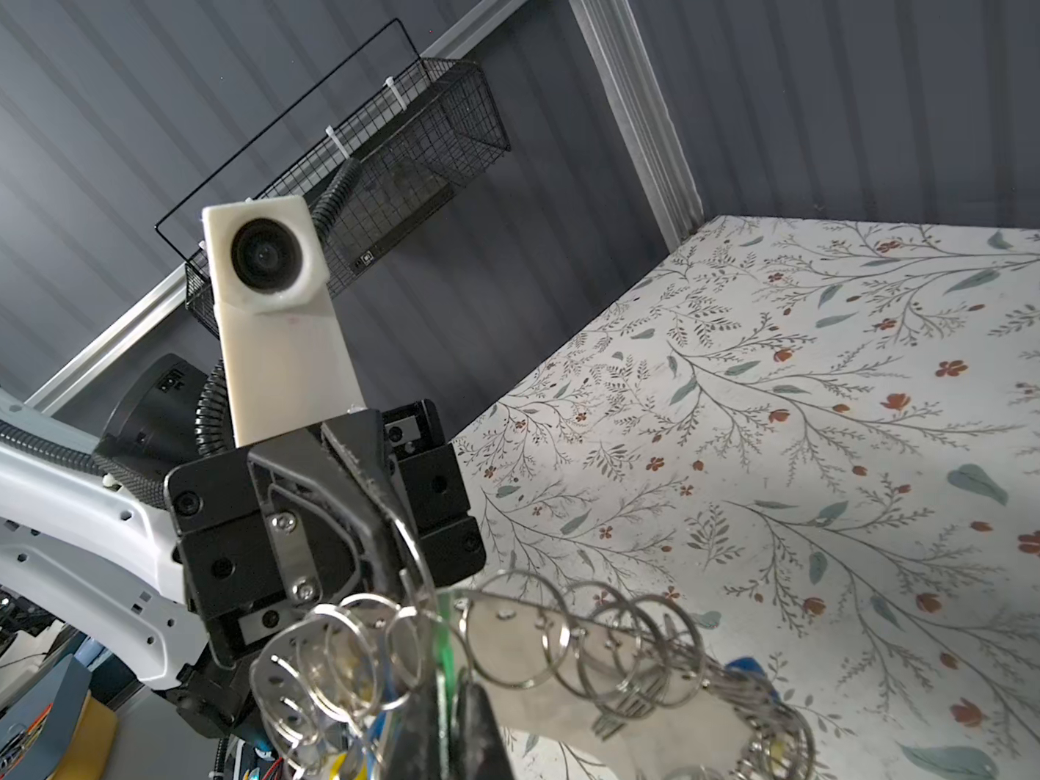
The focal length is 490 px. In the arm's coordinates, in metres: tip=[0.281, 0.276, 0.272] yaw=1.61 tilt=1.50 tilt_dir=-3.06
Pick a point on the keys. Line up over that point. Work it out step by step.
Keys: pixel (445, 648)
Going straight down, the gripper lands at: (445, 711)
Offset right in the image ~ 0.005 m
Offset up in the image ~ 0.006 m
Image right, in the arm's axes = (cos(yaw), sin(yaw)) = (cos(1.61), sin(1.61)) = (-0.039, 0.999)
Image up, in the arm's axes = (-sin(yaw), cos(yaw)) = (-0.999, -0.039)
Move = offset right * image right + offset up * image up = 0.005 * (-0.039, 0.999) + 0.006 * (-0.999, -0.039) = (-0.006, 0.005) m
New position = tip + move = (0.281, 0.276) + (-0.006, 0.005) = (0.275, 0.281) m
Length of the move = sqrt((-0.006)**2 + 0.005**2) = 0.008 m
Already lined up (within 0.02 m)? 0.008 < 0.02, so yes
